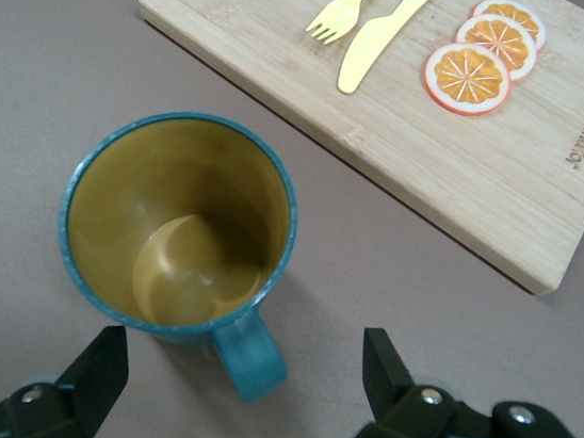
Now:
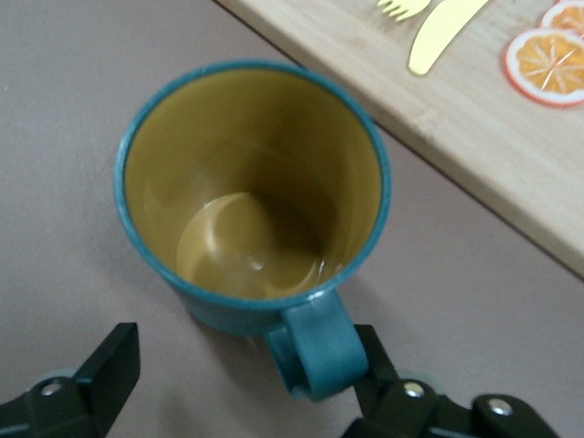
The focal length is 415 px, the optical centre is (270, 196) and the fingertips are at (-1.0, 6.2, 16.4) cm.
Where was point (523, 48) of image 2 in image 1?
[440, 62]
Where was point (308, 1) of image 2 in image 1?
[244, 28]
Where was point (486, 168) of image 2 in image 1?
[409, 177]
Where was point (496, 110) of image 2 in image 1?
[417, 122]
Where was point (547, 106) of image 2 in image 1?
[462, 115]
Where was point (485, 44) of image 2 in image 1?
[407, 59]
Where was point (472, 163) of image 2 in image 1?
[397, 173]
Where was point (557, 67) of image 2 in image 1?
[470, 79]
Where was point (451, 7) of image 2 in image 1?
[375, 27]
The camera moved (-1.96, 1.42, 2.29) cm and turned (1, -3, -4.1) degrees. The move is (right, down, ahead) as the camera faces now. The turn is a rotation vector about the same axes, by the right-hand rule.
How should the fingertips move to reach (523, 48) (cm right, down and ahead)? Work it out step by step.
Match in image 1: (440, 62)
Lens distortion: small
Corrected for the turn = (440, 62) rotated by (-1, 3, 4.1) degrees = (474, 80)
Parallax in x = 474 - 523 = -49 px
Pixels from centre = 474 - 270 = 204 px
Depth = (focal length × move right - pixels from centre × move ahead) / parallax = (415 × (-1.96) - 204 × 2.29) / (-49) = (-813.4 - 467.16) / (-49) = -1280.56 / (-49) = 26.1 cm
Right of the camera ≈ 16.1 cm
Down from the camera ≈ -9.4 cm
From the fingertips = (right, down, depth) - fingertips = (16.1, -9.4, 26.1) - (-1.0, 6.2, 16.4) = (17.1, -15.6, 9.7) cm
Between the fingers? no
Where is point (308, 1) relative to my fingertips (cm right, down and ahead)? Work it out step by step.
Match in image 1: (244, 28)
Lens distortion: small
Corrected for the turn = (244, 28) rotated by (-1, 3, 4.1) degrees = (278, 36)
Parallax in y = 36 - 1 = 35 px
Pixels from centre = 36 - 196 = -160 px
Depth = (focal length × move down - pixels from centre × move ahead) / parallax = (415 × 1.42 - (-160) × 2.29) / 35 = (589.3 - (-366.4)) / 35 = 955.7 / 35 = 27.3 cm
Right of the camera = (x - centre x) × depth / focal length = (308 - 270) × 27.3 / 415 = 2.5 cm
Down from the camera = (y - centre y) × depth / focal length = (1 - 196) × 27.3 / 415 = -12.8 cm
From the fingertips = (right, down, depth) - fingertips = (2.5, -12.8, 27.3) - (-1.0, 6.2, 16.4) = (3.5, -19.0, 10.9) cm
Between the fingers? no
